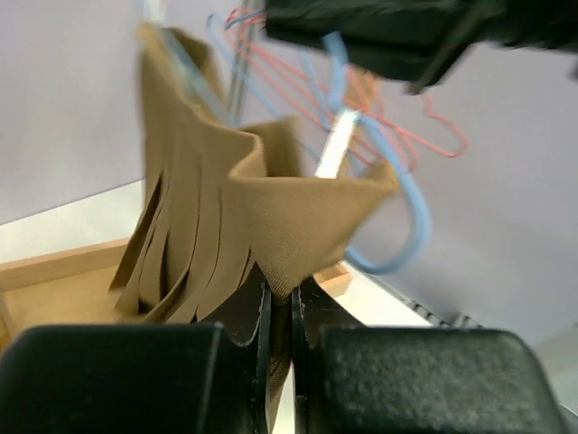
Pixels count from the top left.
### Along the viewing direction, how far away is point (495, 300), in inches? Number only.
27.7

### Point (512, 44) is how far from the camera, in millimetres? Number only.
188

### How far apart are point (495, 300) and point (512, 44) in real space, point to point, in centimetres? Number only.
64.7

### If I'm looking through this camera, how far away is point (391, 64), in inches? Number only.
6.8

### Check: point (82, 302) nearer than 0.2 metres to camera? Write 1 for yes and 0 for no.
0

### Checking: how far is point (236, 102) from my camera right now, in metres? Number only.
0.917

